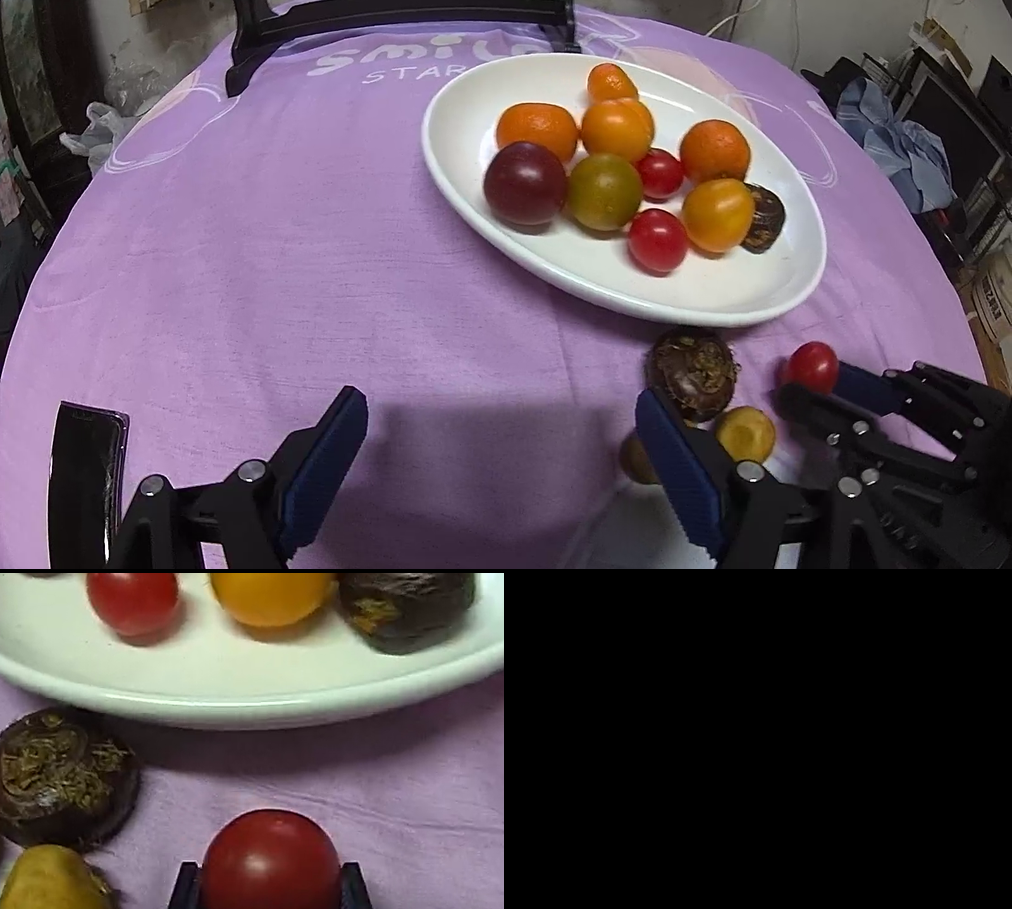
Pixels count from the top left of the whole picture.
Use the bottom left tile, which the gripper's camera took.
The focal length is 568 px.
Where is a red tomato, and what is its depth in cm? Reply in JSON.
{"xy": [271, 880], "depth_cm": 10.1}
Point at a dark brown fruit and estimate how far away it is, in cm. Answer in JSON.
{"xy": [59, 777], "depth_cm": 13.2}
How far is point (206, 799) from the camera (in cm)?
14.9
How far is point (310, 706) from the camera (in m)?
0.120
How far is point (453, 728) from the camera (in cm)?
15.8
